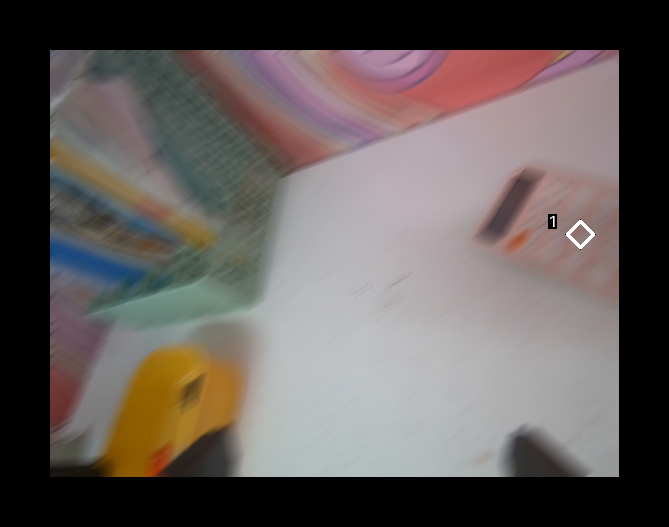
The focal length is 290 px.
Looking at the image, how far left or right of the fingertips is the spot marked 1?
The arm's lateral step to align the jaws with the spot marked 1 is 177 mm right.
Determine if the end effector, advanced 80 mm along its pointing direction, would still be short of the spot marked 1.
Yes.
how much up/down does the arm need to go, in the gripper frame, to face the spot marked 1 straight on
According to the wrist camera, the spot marked 1 sits relative to the claw's center line at 12 mm up.
